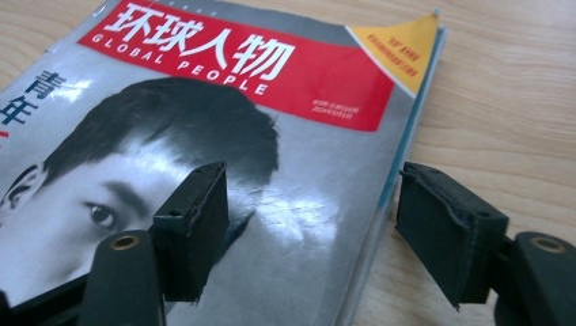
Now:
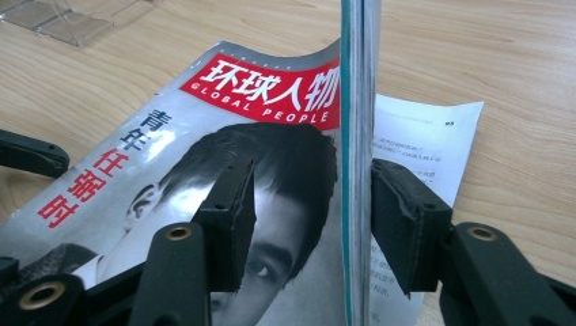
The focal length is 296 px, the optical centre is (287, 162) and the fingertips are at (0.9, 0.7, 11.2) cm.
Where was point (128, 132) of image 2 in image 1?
[8, 102]
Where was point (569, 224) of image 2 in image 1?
[548, 166]
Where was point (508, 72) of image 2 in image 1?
out of view
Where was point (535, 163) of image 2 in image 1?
[509, 95]
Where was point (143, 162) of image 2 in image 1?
[27, 138]
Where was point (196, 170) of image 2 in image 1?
[91, 141]
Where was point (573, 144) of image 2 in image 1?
[555, 67]
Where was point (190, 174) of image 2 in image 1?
[84, 147]
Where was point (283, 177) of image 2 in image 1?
[200, 145]
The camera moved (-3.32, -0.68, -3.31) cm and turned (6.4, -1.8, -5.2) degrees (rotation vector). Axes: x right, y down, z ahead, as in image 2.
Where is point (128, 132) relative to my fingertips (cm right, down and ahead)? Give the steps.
Match in image 1: (8, 102)
Lens distortion: small
Corrected for the turn = (8, 102) rotated by (-6.4, 1.8, 5.2) degrees = (35, 114)
Shift in x = 35 - 128 = -93 px
Pixels from centre = 35 - 287 = -252 px
Depth = (focal length * move right - pixels from centre * move ahead) / shift = (296 * (-3.32) - (-252) * (-3.31)) / (-93) = (-982.72 - 834.12) / (-93) = -1816.84 / (-93) = 19.5 cm
Right of the camera = (x - centre x) * depth / focal length = (128 - 287) * 19.5 / 296 = -10.5 cm
Down from the camera = (y - centre y) * depth / focal length = (132 - 162) * 19.5 / 296 = -2.0 cm
From the fingertips = (right, down, depth) - fingertips = (-10.5, -2.0, 19.5) - (0.9, 0.7, 11.2) = (-11.4, -2.7, 8.3) cm
Between the fingers? no
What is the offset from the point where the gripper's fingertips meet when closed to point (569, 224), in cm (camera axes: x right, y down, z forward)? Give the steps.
Match in image 1: (548, 166)
Lens distortion: small
Corrected for the turn = (548, 166) rotated by (-6.4, 1.8, 5.2) degrees = (565, 225)
Shift in x = 565 - 569 = -4 px, too small to triangulate
Depth: about 14.1 cm
Right of the camera: about 13.6 cm
Down from the camera: about 3.0 cm
From the fingertips = (right, down, depth) - fingertips = (13.6, 3.0, 14.1) - (0.9, 0.7, 11.2) = (12.7, 2.3, 2.9) cm
Between the fingers? no
